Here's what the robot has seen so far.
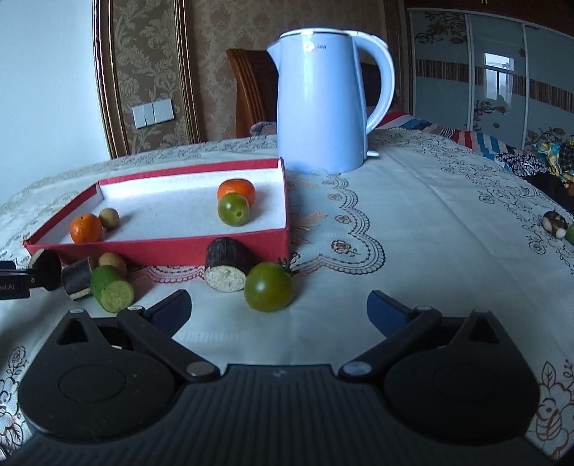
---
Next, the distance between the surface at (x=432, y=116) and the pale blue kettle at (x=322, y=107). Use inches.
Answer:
Somewhere around 135.4 in.
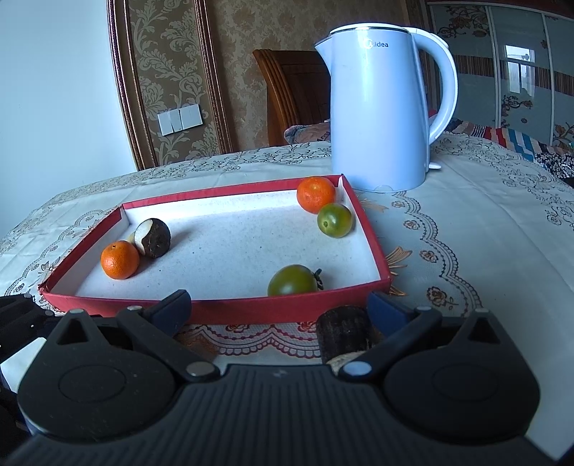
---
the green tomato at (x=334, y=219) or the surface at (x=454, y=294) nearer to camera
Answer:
That's the surface at (x=454, y=294).
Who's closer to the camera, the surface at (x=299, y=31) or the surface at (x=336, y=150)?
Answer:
The surface at (x=336, y=150) is the nearer one.
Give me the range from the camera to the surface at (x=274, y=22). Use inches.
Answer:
That's 42.4 in.
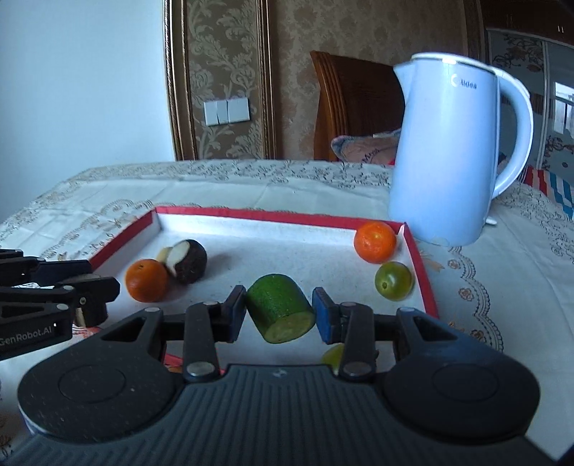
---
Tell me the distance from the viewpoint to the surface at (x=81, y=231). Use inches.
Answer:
Approximately 14.0 in.
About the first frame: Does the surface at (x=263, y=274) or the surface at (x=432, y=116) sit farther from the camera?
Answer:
It's the surface at (x=432, y=116).
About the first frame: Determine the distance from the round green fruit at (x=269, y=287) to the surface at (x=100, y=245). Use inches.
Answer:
Around 6.6 in.
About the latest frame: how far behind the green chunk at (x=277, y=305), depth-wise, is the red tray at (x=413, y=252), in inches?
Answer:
Around 4.4 in deeper.
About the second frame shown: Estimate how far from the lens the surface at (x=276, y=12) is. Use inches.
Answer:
The camera is 41.8 in from the surface at (x=276, y=12).
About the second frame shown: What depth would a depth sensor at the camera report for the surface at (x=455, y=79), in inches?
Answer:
About 10.9 in from the camera.
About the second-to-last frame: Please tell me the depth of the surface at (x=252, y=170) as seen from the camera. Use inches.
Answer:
That's 18.8 in.
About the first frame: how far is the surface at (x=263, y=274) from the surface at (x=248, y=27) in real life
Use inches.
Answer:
My estimate is 57.4 in.
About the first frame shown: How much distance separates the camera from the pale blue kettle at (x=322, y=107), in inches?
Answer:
The depth is 14.5 in.
